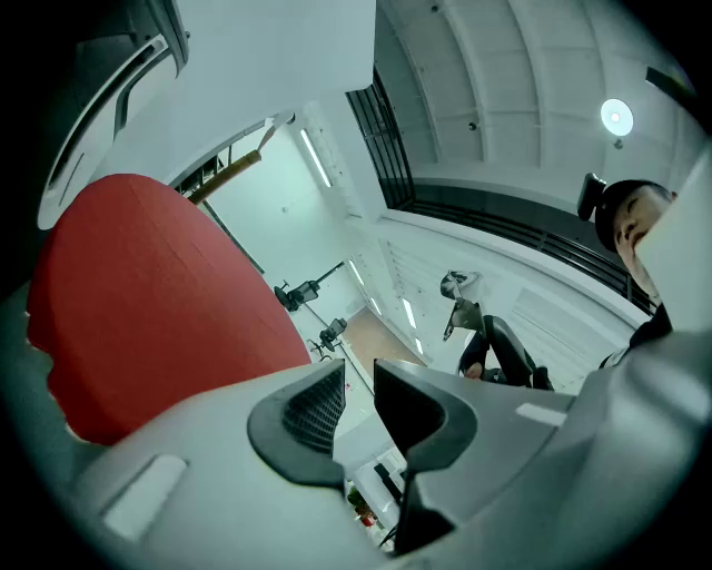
the surface at [393, 333] or the surface at [302, 215] nearer camera:
The surface at [302, 215]
camera distance difference the surface at [391, 189] vs the surface at [423, 226]:
0.72 m
the surface at [428, 279] compared to the surface at [362, 328], nearer:
The surface at [428, 279]
camera depth of the surface at [265, 226]:
3.21 m
est. distance the surface at [423, 226] to the surface at [265, 226]:
3.08 m
the surface at [428, 279] to the surface at [362, 328] straight line:
3.17 m
